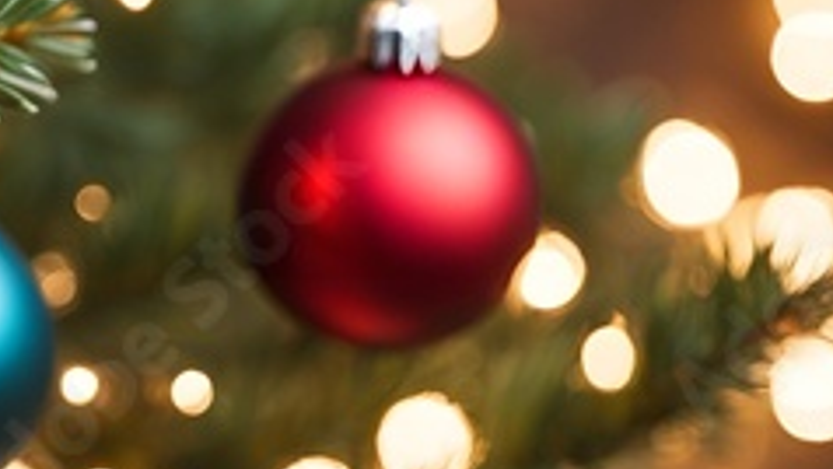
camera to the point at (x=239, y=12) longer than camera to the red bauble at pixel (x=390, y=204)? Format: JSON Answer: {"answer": true}
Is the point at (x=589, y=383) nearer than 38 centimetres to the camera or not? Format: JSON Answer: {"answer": false}
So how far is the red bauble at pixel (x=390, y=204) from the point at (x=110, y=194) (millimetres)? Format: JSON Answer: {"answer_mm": 137}
